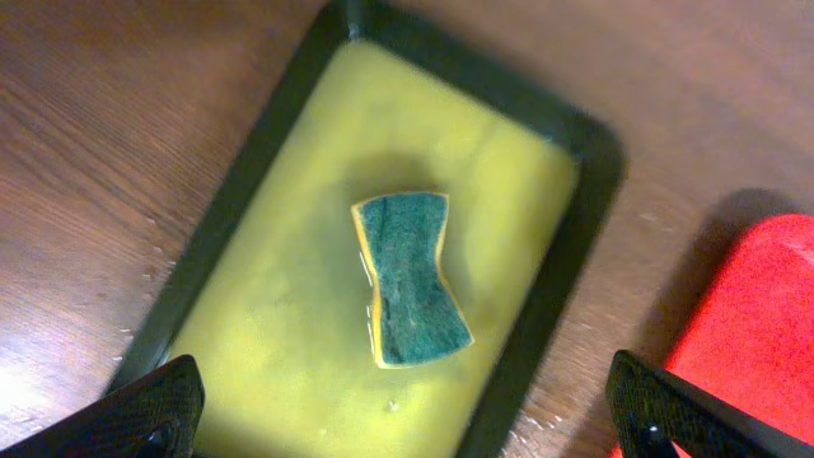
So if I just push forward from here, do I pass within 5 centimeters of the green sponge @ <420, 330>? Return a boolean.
false
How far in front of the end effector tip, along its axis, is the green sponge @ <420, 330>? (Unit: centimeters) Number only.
10.1
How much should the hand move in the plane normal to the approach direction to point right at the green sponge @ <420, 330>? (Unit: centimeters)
right 0.7 / down 7.0
